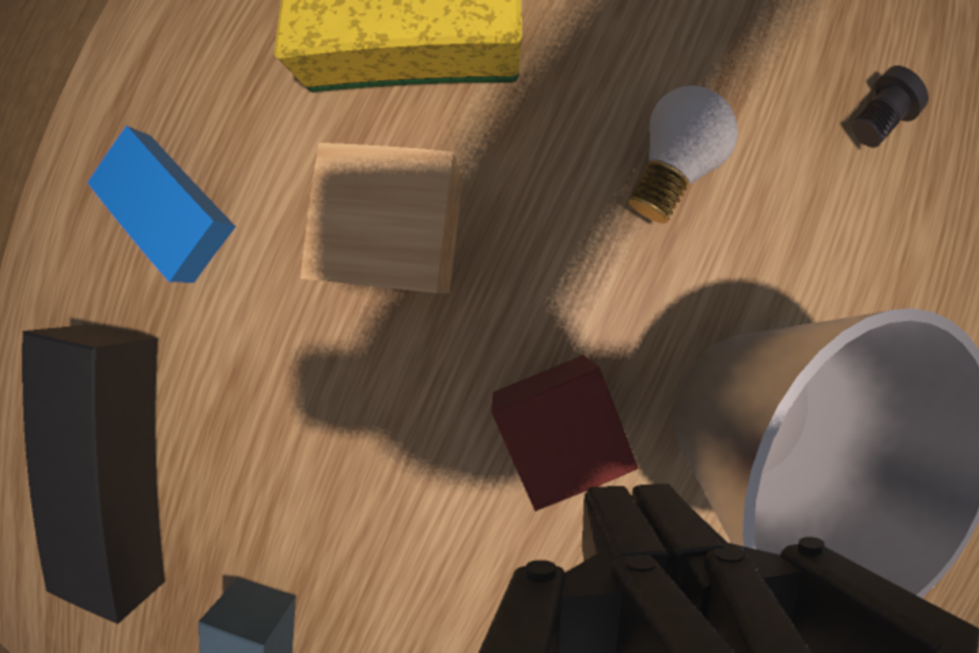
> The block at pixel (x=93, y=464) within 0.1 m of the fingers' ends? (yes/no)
no
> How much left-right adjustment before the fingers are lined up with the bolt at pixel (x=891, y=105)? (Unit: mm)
138 mm right
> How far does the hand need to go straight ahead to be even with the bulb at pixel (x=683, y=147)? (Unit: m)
approx. 0.066 m
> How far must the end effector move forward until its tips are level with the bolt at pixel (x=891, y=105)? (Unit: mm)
approx. 74 mm
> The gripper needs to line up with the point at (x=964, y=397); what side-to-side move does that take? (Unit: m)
0.108 m right
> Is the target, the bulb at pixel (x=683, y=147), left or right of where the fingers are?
right
